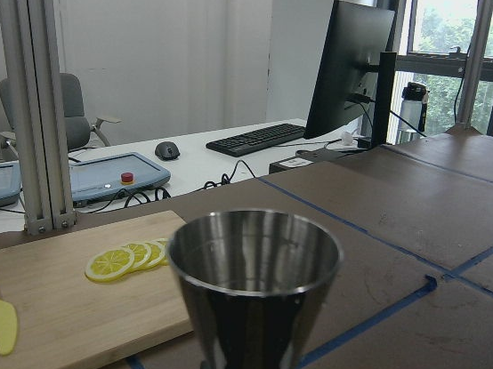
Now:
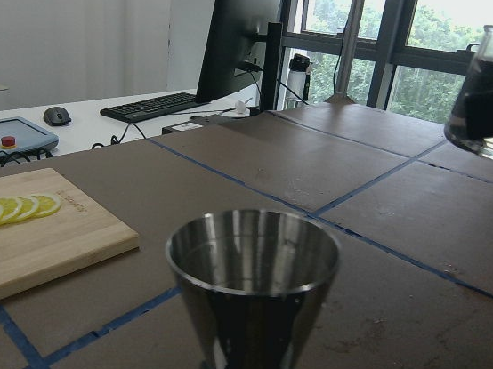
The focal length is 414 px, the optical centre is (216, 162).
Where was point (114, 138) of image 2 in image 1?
[225, 176]
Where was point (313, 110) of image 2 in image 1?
[433, 143]
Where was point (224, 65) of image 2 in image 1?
[334, 98]
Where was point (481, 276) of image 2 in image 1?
out of view
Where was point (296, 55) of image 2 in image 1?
[410, 83]
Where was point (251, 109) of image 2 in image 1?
[359, 141]
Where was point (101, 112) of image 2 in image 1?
[207, 145]
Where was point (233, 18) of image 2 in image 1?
[344, 50]
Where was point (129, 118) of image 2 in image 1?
[234, 152]
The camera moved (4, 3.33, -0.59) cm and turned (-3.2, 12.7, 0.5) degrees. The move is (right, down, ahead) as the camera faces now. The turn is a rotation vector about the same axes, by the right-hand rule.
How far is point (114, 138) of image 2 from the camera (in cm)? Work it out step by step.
Match in image 1: (225, 176)
Lens distortion: small
Without the rotation = (225, 176) rotated by (3.2, -12.7, -0.5) degrees = (132, 153)
Parallax in x = 132 − 114 = 18 px
Pixels from centre = 132 − 216 = -84 px
Depth = (focal length × move right − pixels from centre × move ahead) ÷ parallax = (414 × 4 − (-84) × (-0.59)) ÷ 18 = (1656 − 49.56) ÷ 18 = 1606.44 ÷ 18 = 89.2 cm
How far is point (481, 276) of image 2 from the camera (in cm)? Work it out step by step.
Match in image 1: out of view, so can't triangulate
Estimated depth ≈ 48.7 cm
